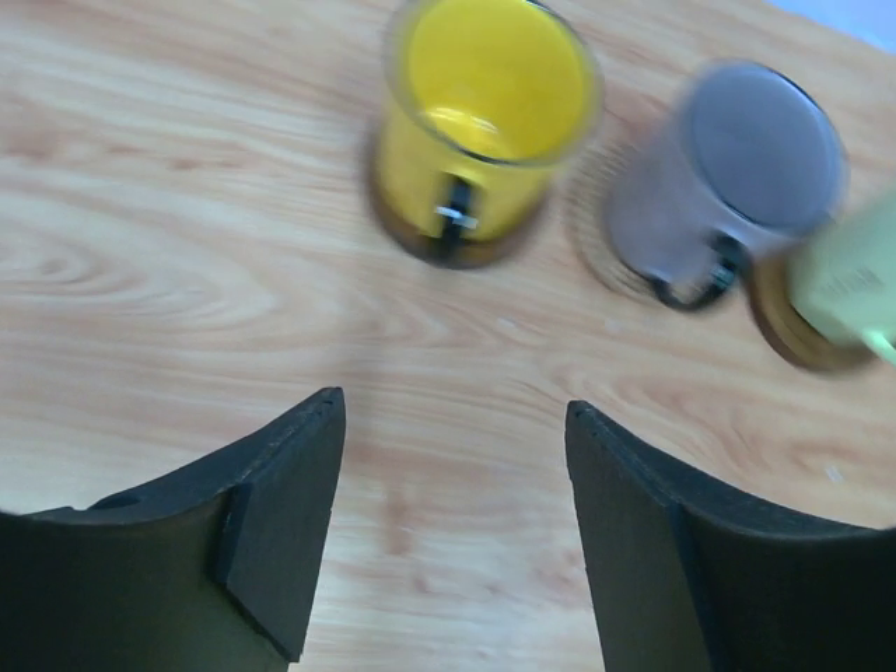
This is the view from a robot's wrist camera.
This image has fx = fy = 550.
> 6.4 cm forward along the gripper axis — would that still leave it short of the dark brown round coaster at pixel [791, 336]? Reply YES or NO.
YES
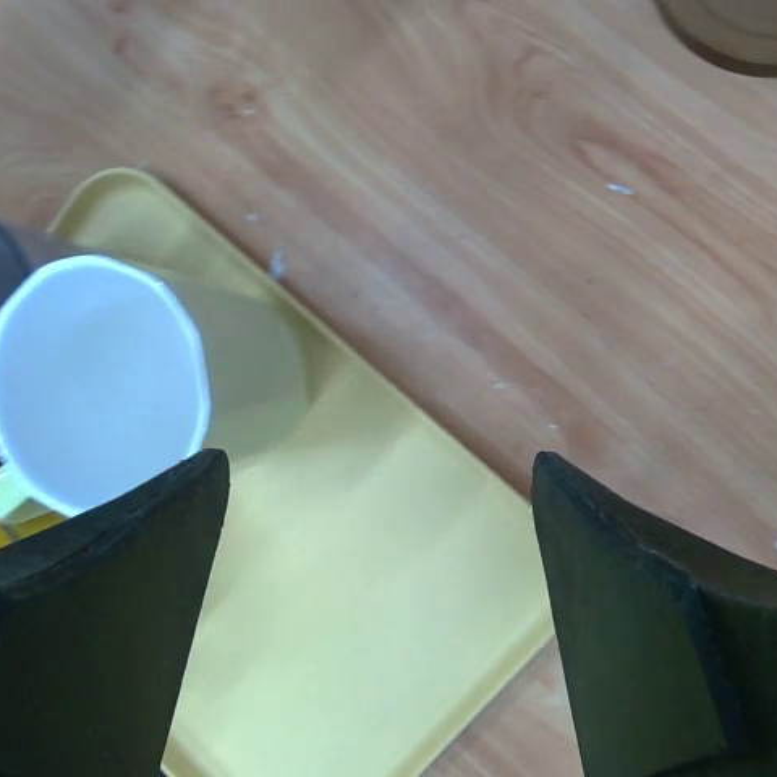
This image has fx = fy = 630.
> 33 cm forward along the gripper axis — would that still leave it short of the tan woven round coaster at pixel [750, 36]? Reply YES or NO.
NO
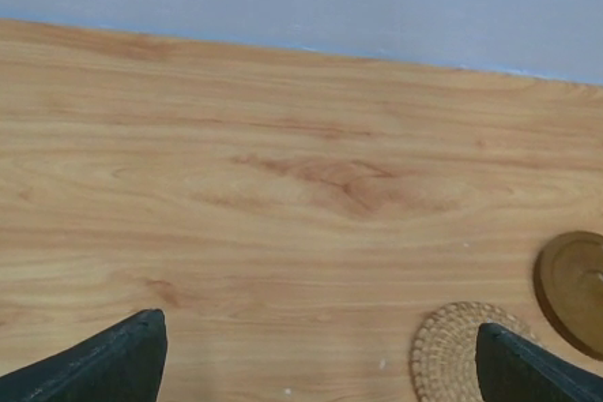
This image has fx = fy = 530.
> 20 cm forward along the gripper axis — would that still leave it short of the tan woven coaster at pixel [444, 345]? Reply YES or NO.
NO
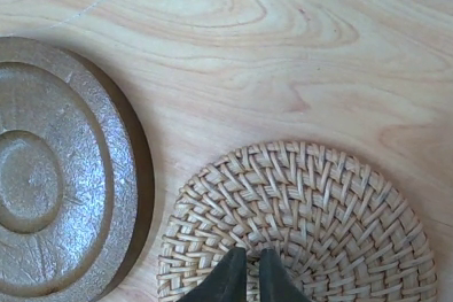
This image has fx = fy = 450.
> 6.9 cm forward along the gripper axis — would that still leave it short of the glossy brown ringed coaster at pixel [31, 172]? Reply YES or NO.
NO
